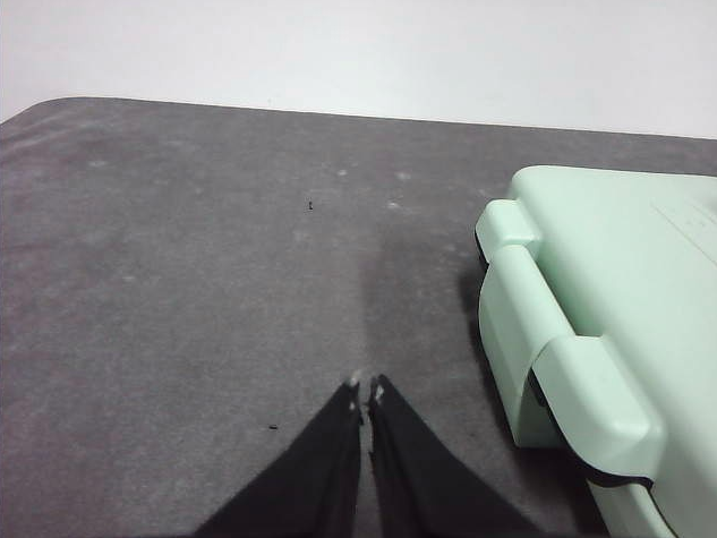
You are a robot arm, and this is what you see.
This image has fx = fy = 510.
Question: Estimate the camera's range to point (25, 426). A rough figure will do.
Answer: That's 26 cm.

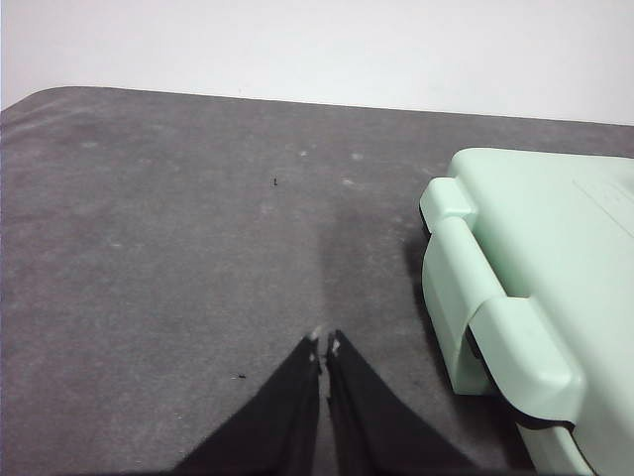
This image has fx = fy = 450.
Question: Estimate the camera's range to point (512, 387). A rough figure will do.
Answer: That's 18 cm.

